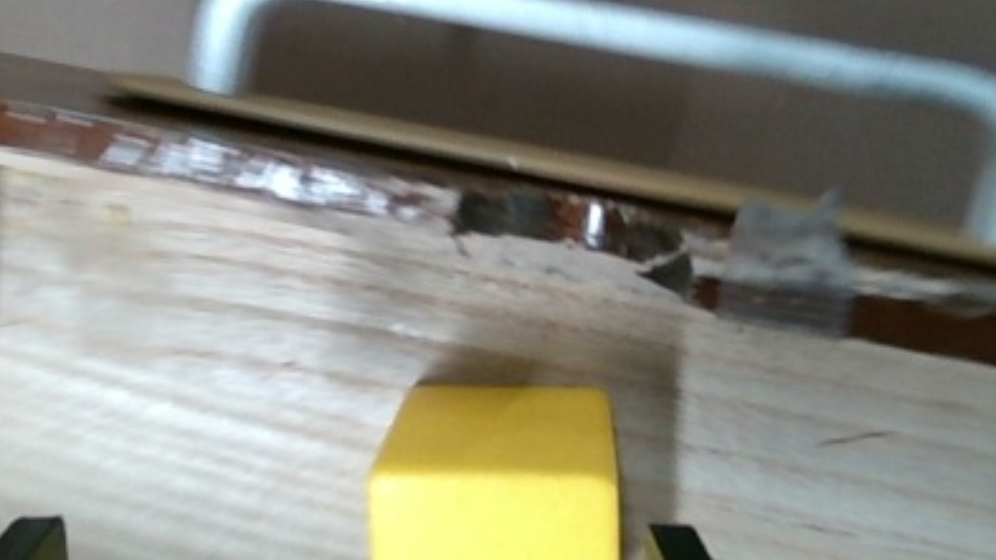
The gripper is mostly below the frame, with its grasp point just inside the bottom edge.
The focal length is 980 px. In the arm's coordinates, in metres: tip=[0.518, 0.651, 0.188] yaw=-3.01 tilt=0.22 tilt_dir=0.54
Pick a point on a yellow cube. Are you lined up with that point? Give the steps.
Yellow cube: at (492, 485)
Going straight down, the gripper lands at: (413, 443)
Offset right in the picture: about 0.018 m
Offset up in the picture: about -0.003 m
Picture right, in the arm's axes = (cos(yaw), sin(yaw)) = (cos(-3.01), sin(-3.01)) = (-0.991, -0.131)
Picture up, in the arm's axes = (-sin(yaw), cos(yaw)) = (0.131, -0.991)
Move = offset right * picture right + offset up * picture up = 0.018 * (-0.991, -0.131) + (-0.003) * (0.131, -0.991) = (-0.018, 0.001) m
Goal = tip + move = (0.518, 0.651) + (-0.018, 0.001) = (0.500, 0.652) m
Length of the move = sqrt((-0.018)^2 + 0.001^2) = 0.018 m
Lined up (within 0.02 m)? 0.018 < 0.02, so yes
